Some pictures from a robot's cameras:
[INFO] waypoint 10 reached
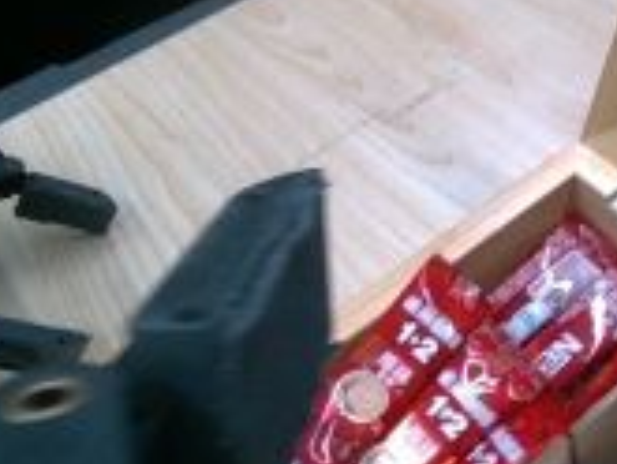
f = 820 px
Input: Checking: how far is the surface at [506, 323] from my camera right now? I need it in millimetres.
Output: 266
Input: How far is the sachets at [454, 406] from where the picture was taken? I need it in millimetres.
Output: 238
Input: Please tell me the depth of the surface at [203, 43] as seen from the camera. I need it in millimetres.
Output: 502
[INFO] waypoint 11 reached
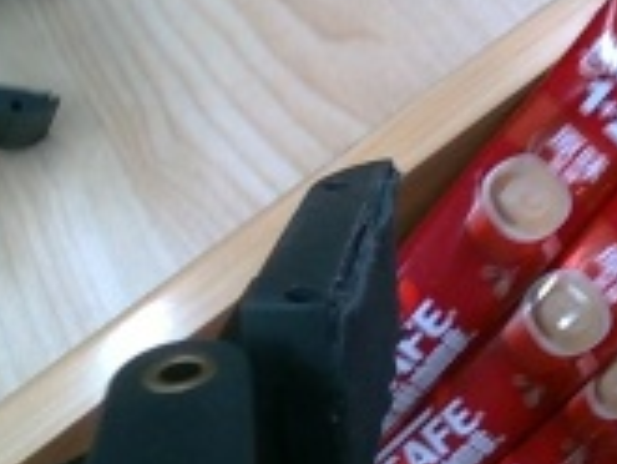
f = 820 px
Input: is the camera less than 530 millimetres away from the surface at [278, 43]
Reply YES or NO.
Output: YES
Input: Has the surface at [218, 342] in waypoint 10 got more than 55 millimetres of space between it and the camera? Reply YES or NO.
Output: YES
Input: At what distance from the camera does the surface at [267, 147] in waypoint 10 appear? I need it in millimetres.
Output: 429
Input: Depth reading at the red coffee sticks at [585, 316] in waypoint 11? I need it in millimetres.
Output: 139
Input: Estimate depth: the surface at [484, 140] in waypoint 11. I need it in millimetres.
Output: 149
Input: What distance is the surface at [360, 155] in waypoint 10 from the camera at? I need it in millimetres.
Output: 408
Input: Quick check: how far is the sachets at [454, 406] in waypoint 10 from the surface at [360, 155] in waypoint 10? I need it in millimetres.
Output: 192
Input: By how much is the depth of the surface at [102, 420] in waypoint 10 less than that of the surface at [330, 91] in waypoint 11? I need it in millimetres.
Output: 180
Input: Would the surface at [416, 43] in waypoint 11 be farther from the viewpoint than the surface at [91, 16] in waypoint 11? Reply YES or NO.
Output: NO
